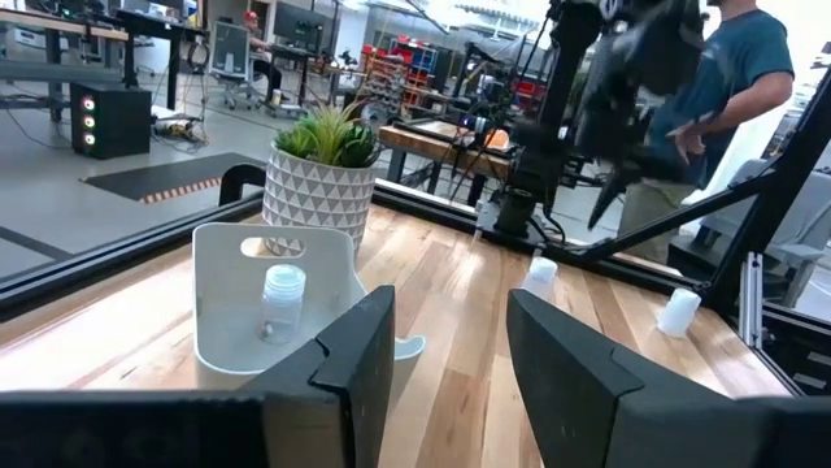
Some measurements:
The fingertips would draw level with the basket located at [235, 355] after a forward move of 0.19 metres.
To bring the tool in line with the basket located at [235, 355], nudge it left.
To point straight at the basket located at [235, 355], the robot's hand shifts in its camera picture down.
